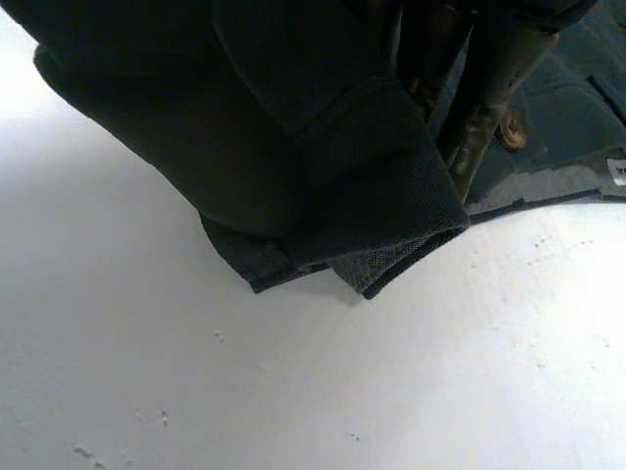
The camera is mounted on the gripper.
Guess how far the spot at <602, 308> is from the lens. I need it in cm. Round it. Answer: Approximately 18 centimetres.
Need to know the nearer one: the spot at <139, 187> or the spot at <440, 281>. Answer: The spot at <139, 187>.
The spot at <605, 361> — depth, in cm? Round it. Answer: Approximately 17 centimetres.
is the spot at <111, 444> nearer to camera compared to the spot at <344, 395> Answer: Yes.
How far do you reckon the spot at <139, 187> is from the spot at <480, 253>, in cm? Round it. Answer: Approximately 14 centimetres.
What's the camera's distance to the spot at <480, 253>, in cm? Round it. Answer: Approximately 16 centimetres.
